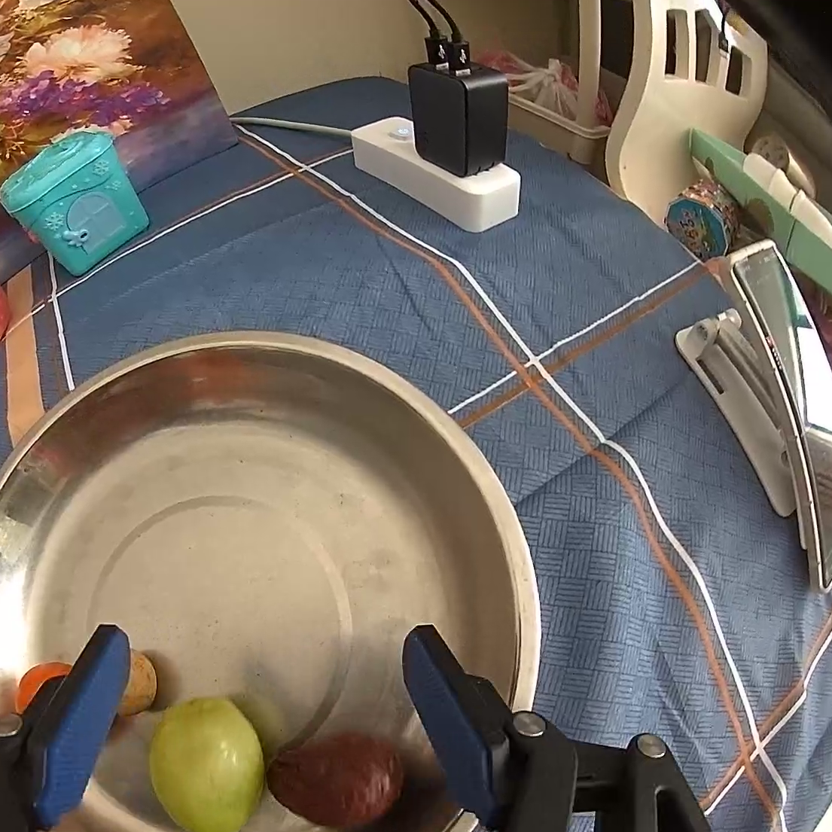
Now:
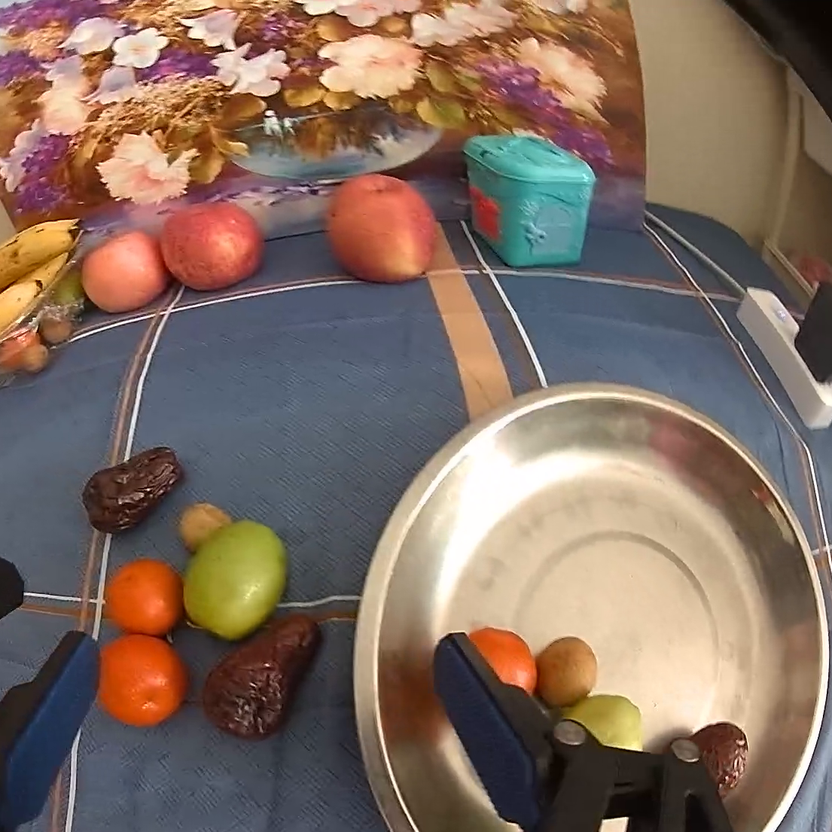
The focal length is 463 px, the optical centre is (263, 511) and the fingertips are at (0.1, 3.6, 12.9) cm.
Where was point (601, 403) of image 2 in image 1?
[96, 397]
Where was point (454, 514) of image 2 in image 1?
[8, 573]
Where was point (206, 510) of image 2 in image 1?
out of view
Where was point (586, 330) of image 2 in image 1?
[132, 303]
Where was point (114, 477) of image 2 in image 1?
out of view
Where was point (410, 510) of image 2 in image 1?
out of view
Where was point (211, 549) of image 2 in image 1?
out of view
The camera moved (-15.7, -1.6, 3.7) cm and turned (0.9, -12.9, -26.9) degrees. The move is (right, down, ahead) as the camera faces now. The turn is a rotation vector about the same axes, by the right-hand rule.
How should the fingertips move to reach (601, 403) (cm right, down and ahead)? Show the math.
In image 1: (96, 397)
Lens distortion: too large to triangulate
Depth by eye: about 16.7 cm
Right of the camera: about 15.6 cm
Down from the camera: about -5.0 cm
From the fingertips = (right, down, depth) - fingertips = (15.6, -5.0, 16.7) - (0.1, 3.6, 12.9) = (15.5, -8.6, 3.8) cm
Between the fingers? no
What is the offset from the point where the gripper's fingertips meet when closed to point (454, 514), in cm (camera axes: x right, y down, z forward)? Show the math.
In image 1: (8, 573)
Lens distortion: too large to triangulate
Depth by eye: about 18.0 cm
Right of the camera: about 7.9 cm
Down from the camera: about 0.1 cm
From the fingertips = (right, down, depth) - fingertips = (7.9, 0.1, 18.0) - (0.1, 3.6, 12.9) = (7.8, -3.5, 5.1) cm
Between the fingers? no
